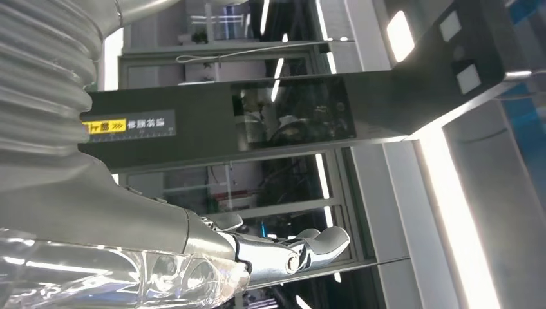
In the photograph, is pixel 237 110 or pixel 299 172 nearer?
pixel 237 110

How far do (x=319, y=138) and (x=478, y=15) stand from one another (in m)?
0.303

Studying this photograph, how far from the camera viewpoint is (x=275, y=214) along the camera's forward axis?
315.4 cm

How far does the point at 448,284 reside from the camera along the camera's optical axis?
8.483 ft

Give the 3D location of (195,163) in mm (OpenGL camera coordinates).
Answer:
(-147, -17, -531)

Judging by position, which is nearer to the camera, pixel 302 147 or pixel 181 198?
pixel 302 147

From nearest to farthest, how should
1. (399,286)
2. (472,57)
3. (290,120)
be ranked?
(472,57) → (290,120) → (399,286)

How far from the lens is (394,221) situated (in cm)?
294.6

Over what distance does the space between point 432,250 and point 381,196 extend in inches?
26.74

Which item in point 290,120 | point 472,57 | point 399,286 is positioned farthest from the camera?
point 399,286

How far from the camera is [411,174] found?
2.910 metres

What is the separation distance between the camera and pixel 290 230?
324.3cm

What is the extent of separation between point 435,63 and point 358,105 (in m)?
0.156

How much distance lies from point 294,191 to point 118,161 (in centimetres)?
292.7

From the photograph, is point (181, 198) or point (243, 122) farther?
point (181, 198)

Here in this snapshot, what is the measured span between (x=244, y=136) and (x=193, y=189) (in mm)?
2944

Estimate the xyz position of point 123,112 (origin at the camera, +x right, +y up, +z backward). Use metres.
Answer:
(-0.281, 0.076, -0.526)

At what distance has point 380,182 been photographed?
3.076 meters

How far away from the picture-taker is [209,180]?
11.013ft

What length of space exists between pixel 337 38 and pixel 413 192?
1997 millimetres

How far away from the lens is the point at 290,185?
11.091 ft

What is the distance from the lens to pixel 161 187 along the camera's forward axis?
3288 mm

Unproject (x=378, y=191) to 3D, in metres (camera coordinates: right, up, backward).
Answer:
(1.112, -0.402, -3.044)
